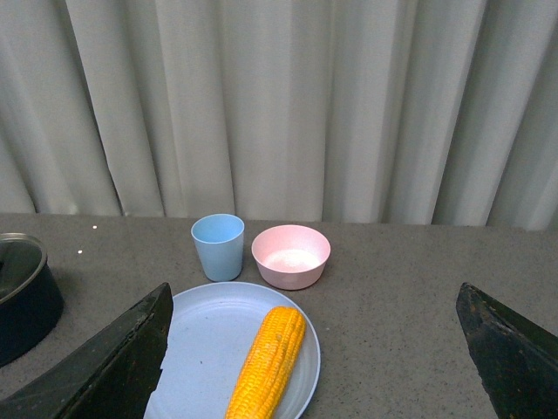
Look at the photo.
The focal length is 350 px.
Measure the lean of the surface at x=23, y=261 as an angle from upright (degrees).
roughly 27 deg

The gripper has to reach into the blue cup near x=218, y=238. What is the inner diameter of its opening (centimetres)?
roughly 7 centimetres

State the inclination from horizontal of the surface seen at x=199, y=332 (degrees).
roughly 1 deg

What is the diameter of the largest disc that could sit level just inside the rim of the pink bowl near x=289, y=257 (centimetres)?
roughly 11 centimetres

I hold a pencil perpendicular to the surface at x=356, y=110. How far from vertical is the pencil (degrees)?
roughly 87 deg

